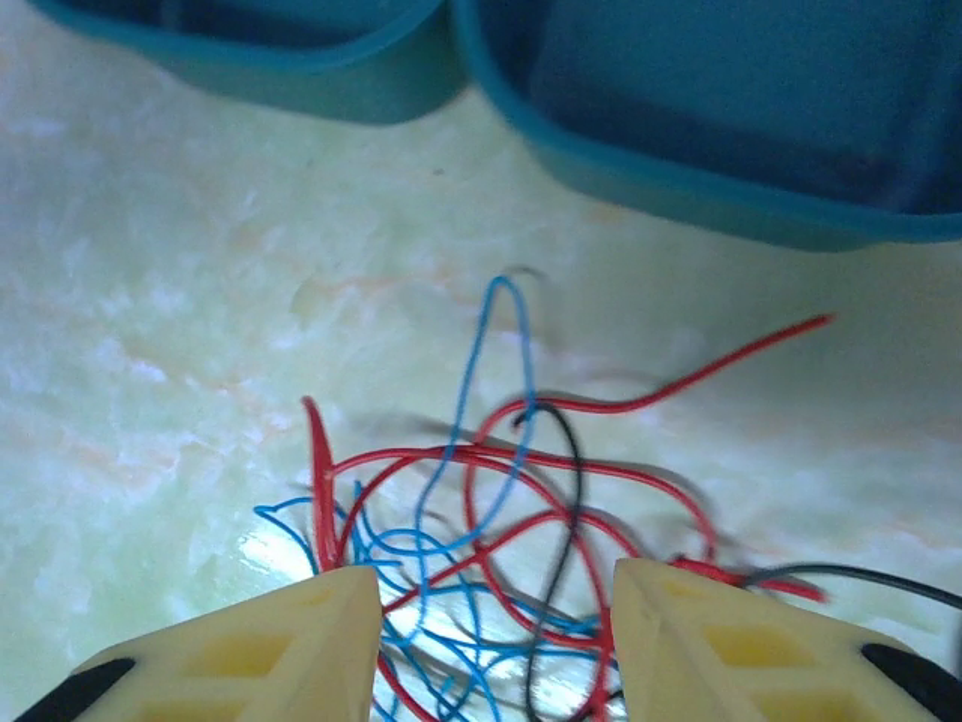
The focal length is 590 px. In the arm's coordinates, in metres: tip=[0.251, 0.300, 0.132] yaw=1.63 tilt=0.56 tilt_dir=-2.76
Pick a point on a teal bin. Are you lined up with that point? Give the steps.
Teal bin: pixel (363, 60)
Going straight down, the gripper lands at: (558, 497)
Gap right in the image ≈ -0.043 m
Gap up in the image ≈ 0.125 m
Image right, in the arm's axes = (cos(yaw), sin(yaw)) = (cos(1.63), sin(1.63)) = (-0.059, 0.998)
Image up, in the arm's axes = (-sin(yaw), cos(yaw)) = (-0.998, -0.059)
Move = gap right × image right + gap up × image up = -0.043 × (-0.059, 0.998) + 0.125 × (-0.998, -0.059) = (-0.122, -0.050) m
Goal = tip + move = (0.251, 0.300) + (-0.122, -0.050) = (0.129, 0.250) m
Length of the move = √((-0.122)² + (-0.050)²) = 0.132 m
Lined up (within 0.02 m)? 0.132 ≥ 0.02, so no
